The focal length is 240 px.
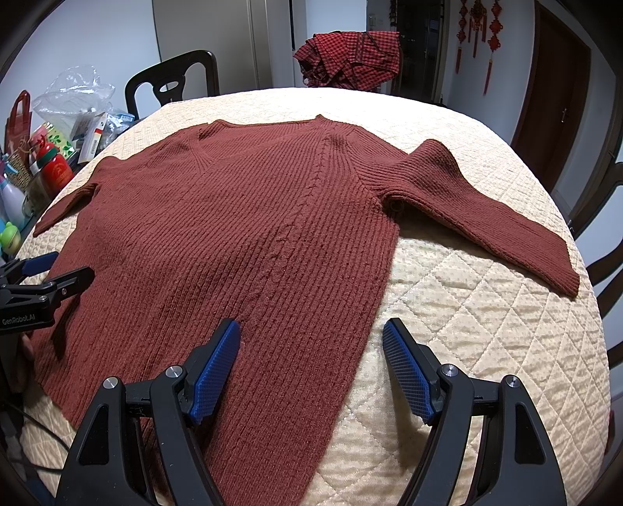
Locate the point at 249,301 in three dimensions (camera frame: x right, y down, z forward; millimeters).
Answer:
(-31, 20, 123)

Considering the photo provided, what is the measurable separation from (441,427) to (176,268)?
0.15m

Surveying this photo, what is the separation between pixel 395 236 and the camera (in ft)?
0.49

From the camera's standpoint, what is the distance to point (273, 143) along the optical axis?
0.796ft

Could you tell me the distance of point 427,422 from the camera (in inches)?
2.26

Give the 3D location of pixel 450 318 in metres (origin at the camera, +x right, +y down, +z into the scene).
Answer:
(0.081, 0.032, 0.118)

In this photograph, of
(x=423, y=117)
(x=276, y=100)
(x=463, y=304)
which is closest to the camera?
(x=463, y=304)

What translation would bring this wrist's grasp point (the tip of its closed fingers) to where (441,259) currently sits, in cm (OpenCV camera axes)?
(8.8, -3.8, 1.4)

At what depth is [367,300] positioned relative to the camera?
12.3 cm

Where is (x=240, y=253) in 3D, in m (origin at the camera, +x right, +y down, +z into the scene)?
(-0.040, -0.005, 0.138)

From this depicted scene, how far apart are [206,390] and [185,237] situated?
0.360 ft

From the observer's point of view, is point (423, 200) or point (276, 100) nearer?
point (423, 200)

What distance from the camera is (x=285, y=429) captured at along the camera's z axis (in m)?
0.09

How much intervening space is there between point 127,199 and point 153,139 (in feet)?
0.77

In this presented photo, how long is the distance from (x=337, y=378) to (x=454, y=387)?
5.4cm

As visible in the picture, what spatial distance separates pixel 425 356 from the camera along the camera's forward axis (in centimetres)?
8.0

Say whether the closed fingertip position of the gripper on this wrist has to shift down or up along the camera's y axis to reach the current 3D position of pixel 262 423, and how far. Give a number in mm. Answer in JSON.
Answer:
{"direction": "down", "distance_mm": 34}

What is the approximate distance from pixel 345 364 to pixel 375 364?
1.6cm

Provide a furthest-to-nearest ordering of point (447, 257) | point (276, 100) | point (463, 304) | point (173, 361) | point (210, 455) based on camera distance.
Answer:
1. point (276, 100)
2. point (447, 257)
3. point (463, 304)
4. point (173, 361)
5. point (210, 455)

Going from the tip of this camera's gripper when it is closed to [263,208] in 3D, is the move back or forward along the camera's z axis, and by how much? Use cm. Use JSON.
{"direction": "forward", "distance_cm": 3.9}

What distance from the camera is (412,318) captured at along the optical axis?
120 millimetres

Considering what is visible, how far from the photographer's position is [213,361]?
8.2 centimetres

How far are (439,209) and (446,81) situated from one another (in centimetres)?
322.8

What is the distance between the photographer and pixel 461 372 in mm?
67

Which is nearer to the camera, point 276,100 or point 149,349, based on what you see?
point 149,349

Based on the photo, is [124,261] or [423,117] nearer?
[124,261]

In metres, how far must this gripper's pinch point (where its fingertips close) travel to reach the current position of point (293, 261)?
0.04
